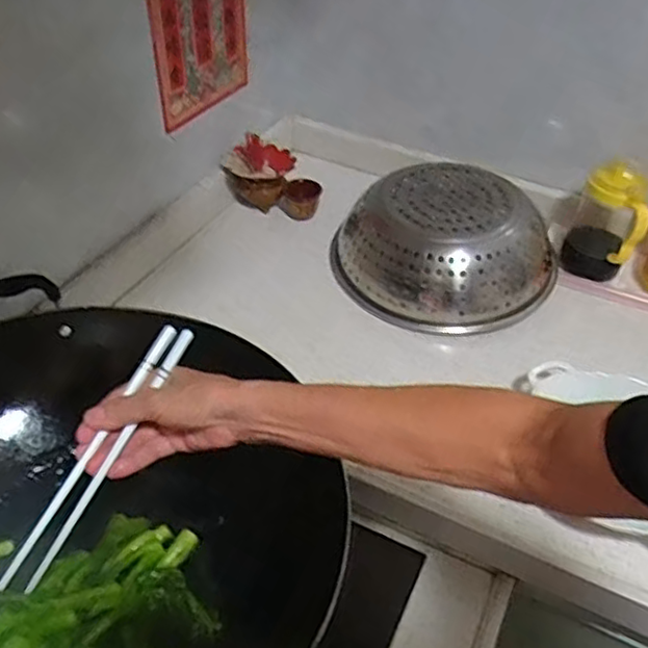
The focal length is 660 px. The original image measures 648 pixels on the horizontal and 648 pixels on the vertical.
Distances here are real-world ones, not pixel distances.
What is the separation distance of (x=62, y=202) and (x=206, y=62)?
28.7 centimetres

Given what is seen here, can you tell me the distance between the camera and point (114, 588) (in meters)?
0.507

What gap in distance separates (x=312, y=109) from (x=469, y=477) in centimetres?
81.6

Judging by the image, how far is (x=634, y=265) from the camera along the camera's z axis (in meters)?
0.920

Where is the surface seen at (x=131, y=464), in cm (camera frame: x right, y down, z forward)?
(-14.7, 10.7, 51.1)

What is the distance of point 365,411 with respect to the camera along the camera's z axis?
45.5 cm

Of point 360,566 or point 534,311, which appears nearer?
point 360,566

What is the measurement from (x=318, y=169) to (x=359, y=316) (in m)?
0.390

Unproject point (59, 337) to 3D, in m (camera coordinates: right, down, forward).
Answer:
(-0.253, 0.013, 0.642)

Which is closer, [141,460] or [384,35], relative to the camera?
[141,460]

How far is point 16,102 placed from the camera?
65.1cm

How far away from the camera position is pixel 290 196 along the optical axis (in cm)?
98.3

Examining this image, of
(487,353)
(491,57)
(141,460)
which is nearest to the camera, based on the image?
(141,460)

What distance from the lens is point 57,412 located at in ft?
2.085

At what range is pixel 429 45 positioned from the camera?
99.5 cm

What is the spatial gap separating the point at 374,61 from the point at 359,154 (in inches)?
5.89

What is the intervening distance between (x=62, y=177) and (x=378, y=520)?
0.500 m

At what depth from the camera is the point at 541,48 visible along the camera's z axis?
930mm

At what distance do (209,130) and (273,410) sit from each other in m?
0.589

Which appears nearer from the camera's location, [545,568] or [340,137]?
[545,568]

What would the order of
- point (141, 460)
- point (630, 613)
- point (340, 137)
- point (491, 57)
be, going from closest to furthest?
point (141, 460) < point (630, 613) < point (491, 57) < point (340, 137)

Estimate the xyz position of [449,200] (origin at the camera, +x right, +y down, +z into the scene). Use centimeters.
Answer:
(16.6, -16.3, 85.7)

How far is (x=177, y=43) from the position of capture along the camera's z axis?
808 millimetres
